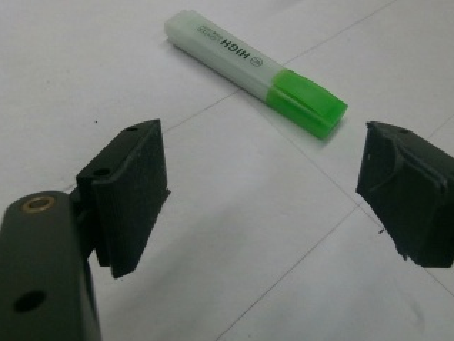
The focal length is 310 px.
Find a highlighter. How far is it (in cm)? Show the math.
Position in the image: (254, 70)
Opposite edges: (242, 88), (263, 54)
Apparent size = sqrt((263 - 242)^2 + (88 - 54)^2) = 40 px
Real size: about 2.3 cm
Distance = focal length * real size / apparent size = 310 * 2.3 / 40 = 17.8 cm
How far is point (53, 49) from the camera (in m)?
0.185
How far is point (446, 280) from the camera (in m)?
0.136
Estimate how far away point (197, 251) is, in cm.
13.3
